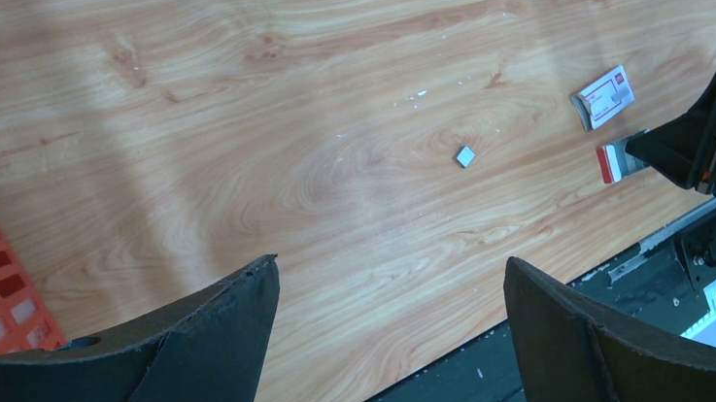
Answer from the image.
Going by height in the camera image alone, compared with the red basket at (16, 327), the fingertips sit higher.
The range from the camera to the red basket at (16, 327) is 7.8 inches.
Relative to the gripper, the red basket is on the left.
